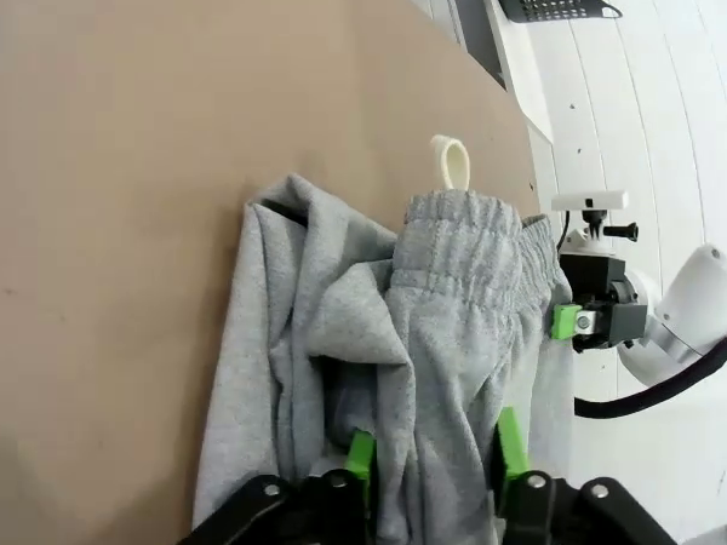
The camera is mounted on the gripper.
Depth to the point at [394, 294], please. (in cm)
12.1 centimetres

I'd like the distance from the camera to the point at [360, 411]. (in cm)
11.9 centimetres

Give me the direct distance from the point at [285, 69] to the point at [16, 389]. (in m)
0.151 metres

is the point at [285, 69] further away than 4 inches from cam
yes

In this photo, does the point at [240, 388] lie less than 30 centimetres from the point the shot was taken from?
yes

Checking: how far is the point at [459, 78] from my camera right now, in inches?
14.6 inches

